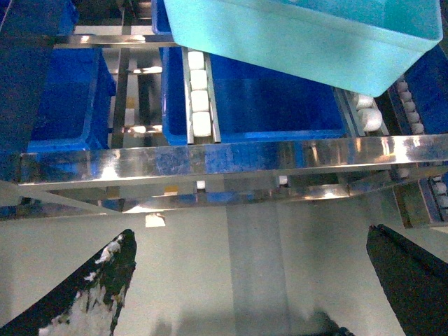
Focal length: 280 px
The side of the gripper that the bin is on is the right.
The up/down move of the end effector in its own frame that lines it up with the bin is 4.1 centimetres up.
